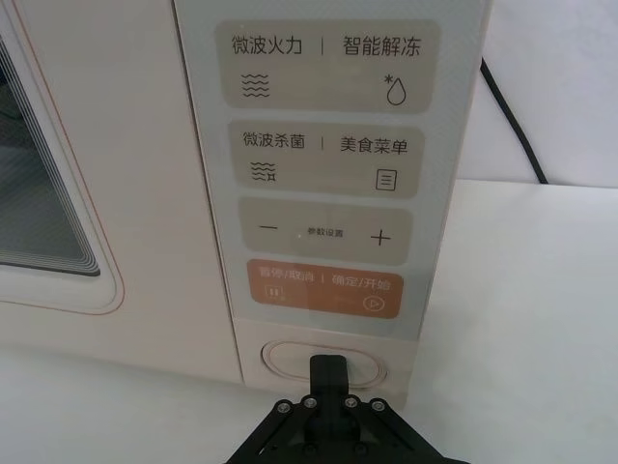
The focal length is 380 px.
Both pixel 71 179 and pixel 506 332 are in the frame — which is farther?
pixel 506 332

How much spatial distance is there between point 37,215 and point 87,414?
0.111 m

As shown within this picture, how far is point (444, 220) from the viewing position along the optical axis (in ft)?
0.395

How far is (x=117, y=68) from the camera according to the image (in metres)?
0.113

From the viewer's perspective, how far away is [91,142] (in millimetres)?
130

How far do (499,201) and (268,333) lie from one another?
1.015ft

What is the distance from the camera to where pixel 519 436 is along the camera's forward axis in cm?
18.7

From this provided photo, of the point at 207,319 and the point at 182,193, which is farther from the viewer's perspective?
the point at 207,319

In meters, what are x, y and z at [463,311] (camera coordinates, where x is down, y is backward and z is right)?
(0.050, -0.258, 0.103)

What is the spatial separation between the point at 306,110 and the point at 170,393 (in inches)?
6.94

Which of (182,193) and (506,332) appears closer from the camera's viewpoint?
(182,193)

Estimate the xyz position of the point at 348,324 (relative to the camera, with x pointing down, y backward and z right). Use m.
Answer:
(0.035, -0.154, 0.014)

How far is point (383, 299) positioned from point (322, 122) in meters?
0.070

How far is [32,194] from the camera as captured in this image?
15.6cm

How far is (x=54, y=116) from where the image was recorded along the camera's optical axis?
12.8cm

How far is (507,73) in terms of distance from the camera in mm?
355

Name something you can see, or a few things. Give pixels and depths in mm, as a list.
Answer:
- orange start key (324, 287): 145 mm
- button (290, 360): 174 mm
- control panel (324, 173): 119 mm

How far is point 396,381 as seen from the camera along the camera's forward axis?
169mm
